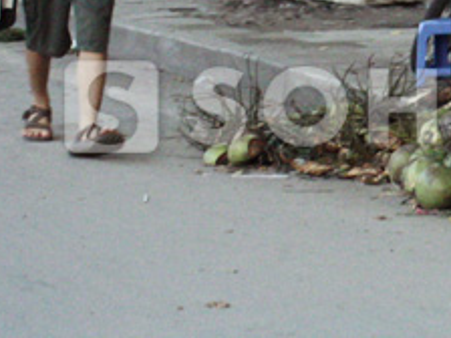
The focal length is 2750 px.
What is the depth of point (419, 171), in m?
9.679
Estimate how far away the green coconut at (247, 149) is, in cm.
1061.0
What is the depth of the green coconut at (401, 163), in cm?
1007.7
